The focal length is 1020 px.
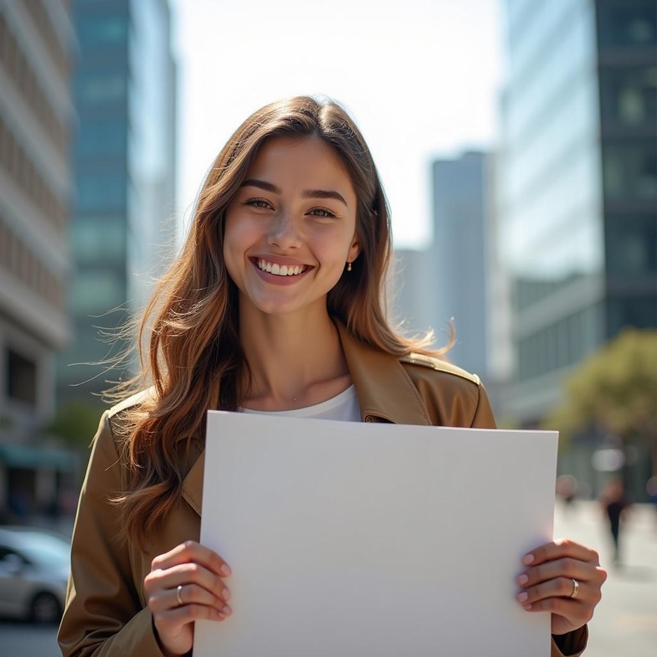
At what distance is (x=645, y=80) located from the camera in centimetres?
5775

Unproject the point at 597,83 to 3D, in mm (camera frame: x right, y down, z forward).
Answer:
(15240, -13860, 57531)

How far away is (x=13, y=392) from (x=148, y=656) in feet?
139

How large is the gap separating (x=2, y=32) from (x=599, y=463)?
38296 mm

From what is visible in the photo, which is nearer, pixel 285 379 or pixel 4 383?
pixel 285 379

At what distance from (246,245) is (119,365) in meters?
0.83

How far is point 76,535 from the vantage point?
7.82 feet

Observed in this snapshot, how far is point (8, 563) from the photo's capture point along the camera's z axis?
13438 millimetres

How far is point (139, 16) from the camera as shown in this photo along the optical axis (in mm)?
77688

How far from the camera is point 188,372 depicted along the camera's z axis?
257 centimetres

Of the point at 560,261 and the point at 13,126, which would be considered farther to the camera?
the point at 560,261

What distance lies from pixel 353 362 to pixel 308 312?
0.18 meters

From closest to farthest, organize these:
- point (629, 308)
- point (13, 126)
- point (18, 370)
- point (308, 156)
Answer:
1. point (308, 156)
2. point (13, 126)
3. point (18, 370)
4. point (629, 308)

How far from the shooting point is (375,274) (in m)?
2.80

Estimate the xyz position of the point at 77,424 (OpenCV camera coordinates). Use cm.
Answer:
(-1083, 414, 4381)

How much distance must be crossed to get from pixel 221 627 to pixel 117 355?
1.08 metres

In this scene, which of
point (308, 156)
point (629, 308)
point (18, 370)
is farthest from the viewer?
point (629, 308)

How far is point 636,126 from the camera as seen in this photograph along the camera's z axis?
57.2 metres

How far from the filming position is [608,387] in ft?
135

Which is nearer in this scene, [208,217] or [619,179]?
[208,217]

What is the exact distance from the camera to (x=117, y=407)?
255 centimetres

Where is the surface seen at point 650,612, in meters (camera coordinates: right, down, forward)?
(4.09, 3.61, 12.91)

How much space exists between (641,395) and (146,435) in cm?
3996
